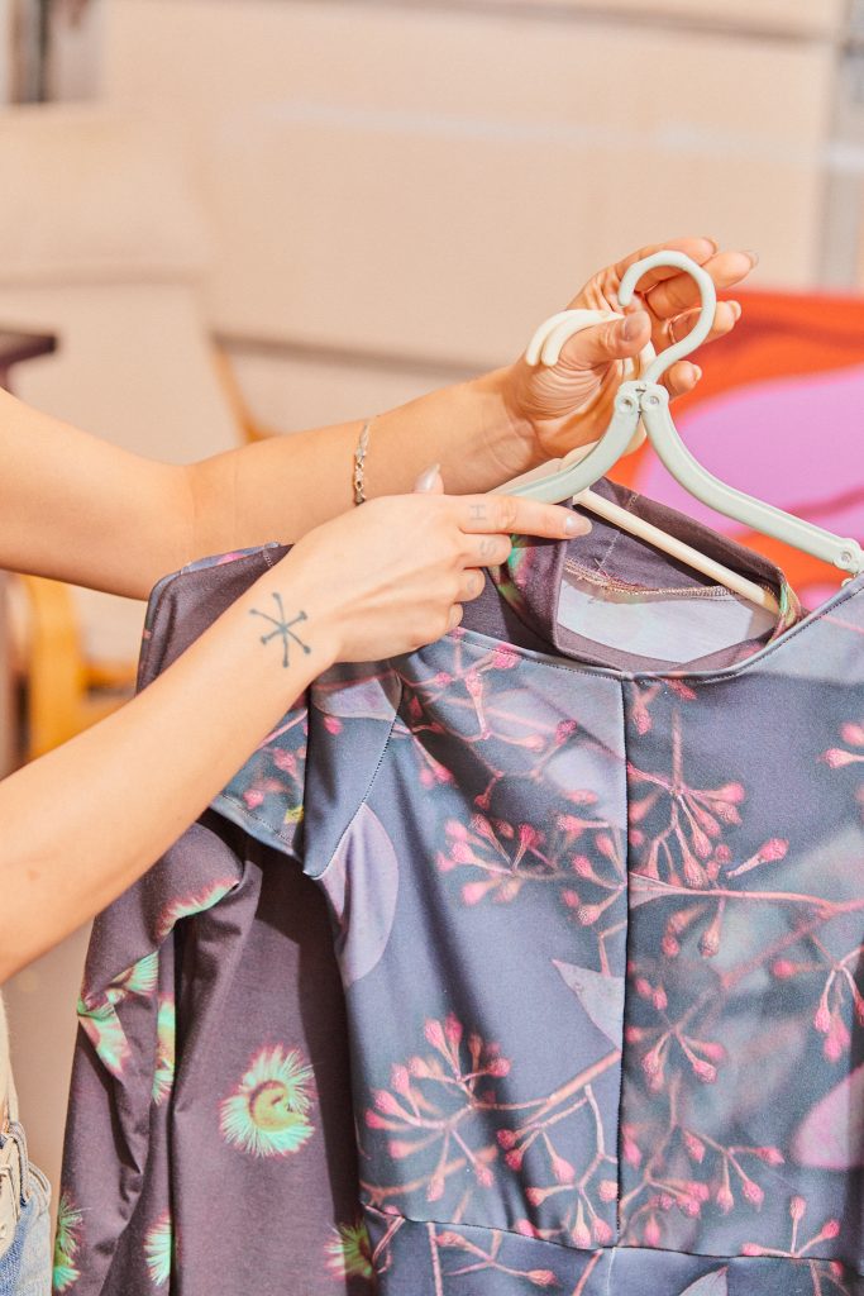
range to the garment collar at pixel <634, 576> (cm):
121
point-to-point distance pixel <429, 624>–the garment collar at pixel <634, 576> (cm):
16
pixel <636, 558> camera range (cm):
120
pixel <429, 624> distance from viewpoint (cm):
110
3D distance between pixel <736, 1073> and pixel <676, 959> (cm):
7
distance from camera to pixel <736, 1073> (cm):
115
